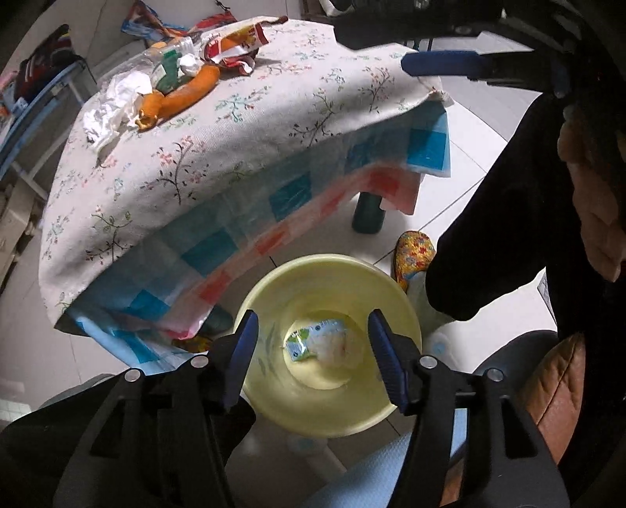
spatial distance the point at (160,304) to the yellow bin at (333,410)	0.262 meters
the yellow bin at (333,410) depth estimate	0.281 meters
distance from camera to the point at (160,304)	0.234 meters
